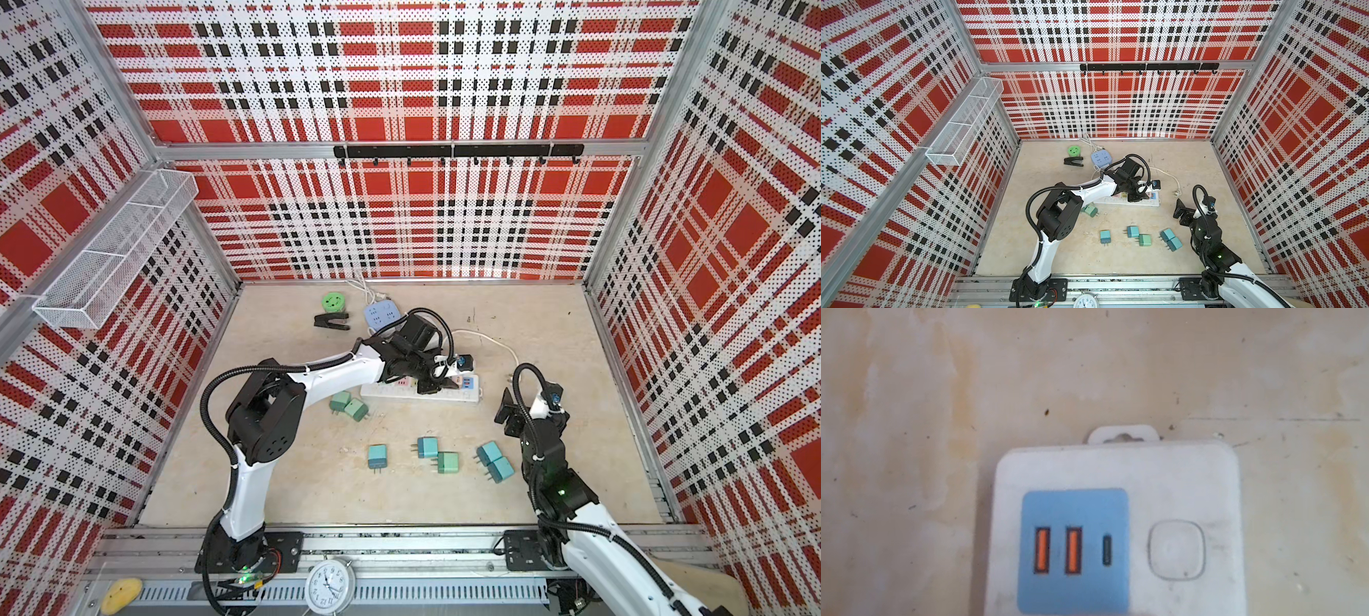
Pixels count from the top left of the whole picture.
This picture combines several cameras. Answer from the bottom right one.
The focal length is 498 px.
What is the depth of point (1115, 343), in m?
0.196
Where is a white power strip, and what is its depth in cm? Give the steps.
Pixel: (1205, 484)
Edges: (986, 578), (1244, 580)
Size in the image = √((1244 - 986)² + (580 - 578)²) = 258 px
Physical size ≈ 7.6 cm
Depth = focal length × physical size / size in the image = 498 × 7.6 / 258 = 14.7 cm
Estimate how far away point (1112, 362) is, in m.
0.194
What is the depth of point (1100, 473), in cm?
15.3
